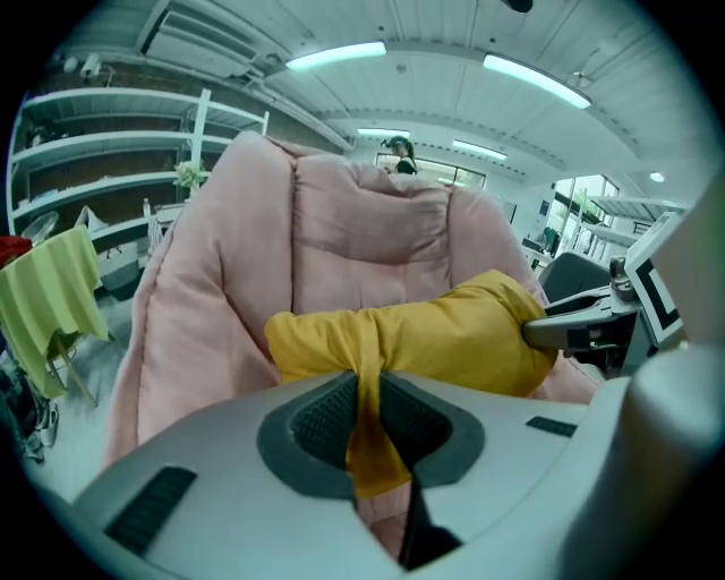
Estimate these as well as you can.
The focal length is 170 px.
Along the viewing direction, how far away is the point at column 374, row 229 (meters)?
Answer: It's 0.311 m away.
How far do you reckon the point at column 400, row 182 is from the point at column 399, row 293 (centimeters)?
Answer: Approximately 23.1 cm.
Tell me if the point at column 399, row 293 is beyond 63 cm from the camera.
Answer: Nope.
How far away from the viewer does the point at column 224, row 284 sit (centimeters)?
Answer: Around 16.7 cm.
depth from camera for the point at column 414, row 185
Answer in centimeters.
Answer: That's 32.9 cm.
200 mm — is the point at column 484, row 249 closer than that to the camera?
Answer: Nope.
